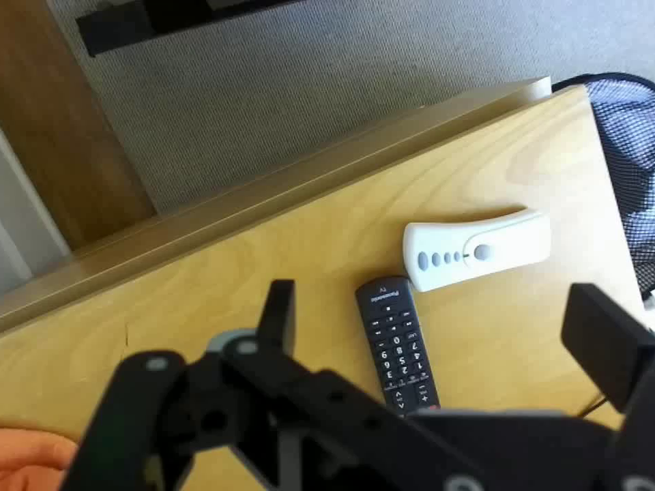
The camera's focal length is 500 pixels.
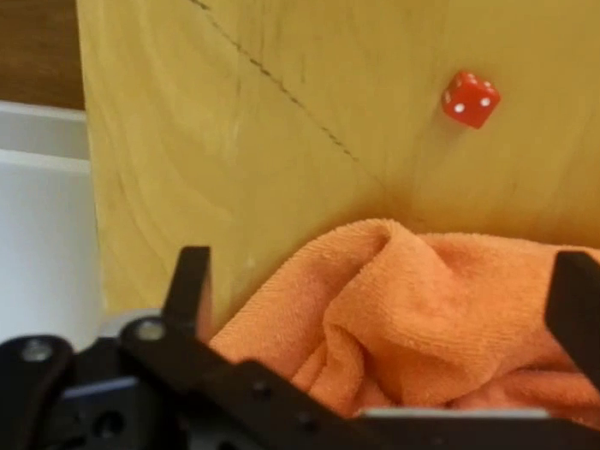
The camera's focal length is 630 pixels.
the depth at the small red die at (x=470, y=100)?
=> 24 centimetres
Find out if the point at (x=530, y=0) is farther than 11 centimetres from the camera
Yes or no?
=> yes
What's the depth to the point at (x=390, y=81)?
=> 25 centimetres
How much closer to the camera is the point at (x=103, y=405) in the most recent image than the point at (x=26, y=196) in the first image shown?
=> 106 centimetres
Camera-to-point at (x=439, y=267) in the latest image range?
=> 27 centimetres
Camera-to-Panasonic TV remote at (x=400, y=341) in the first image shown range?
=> 46 centimetres
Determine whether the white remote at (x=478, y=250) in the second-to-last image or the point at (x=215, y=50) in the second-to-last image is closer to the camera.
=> the white remote at (x=478, y=250) in the second-to-last image
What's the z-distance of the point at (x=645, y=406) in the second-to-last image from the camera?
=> 9 centimetres
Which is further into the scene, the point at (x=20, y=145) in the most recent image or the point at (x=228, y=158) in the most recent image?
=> the point at (x=20, y=145) in the most recent image
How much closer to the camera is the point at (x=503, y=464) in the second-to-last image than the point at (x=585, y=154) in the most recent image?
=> 18 centimetres
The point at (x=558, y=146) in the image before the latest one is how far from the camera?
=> 46 centimetres
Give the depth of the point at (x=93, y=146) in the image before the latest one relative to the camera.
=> 118 centimetres
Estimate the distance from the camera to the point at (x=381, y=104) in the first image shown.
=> 121 centimetres
